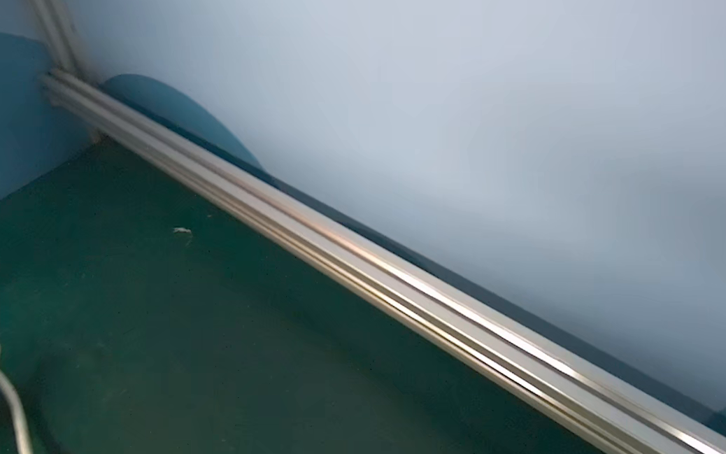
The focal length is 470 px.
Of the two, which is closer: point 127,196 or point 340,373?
point 340,373

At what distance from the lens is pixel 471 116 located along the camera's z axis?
326 mm

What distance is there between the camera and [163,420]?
14.65 inches

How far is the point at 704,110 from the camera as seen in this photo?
244 millimetres

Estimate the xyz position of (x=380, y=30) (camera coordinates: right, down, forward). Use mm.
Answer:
(9, -122, 338)

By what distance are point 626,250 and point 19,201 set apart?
0.698 meters

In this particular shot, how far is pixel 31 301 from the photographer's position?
0.469 metres

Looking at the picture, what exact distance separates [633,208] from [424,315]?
14.6 cm

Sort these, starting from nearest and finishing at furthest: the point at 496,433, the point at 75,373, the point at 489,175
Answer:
the point at 489,175
the point at 496,433
the point at 75,373

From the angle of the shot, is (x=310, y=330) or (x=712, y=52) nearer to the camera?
(x=712, y=52)

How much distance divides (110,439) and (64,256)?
256 mm

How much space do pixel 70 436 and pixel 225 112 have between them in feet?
1.098

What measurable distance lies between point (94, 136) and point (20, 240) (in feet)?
0.747

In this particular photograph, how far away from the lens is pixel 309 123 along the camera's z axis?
1.426 ft

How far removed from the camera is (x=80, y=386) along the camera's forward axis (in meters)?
0.395

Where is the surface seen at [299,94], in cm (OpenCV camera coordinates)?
(-5.8, -10.7, 42.3)

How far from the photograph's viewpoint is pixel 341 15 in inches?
13.86

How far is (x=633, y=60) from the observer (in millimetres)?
252

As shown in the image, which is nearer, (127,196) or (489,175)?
(489,175)

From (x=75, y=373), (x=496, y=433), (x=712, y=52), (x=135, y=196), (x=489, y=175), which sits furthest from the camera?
(x=135, y=196)

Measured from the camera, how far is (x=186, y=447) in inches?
14.03

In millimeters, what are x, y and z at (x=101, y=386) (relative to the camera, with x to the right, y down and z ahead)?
(-242, 137, 395)

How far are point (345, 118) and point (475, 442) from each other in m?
0.263
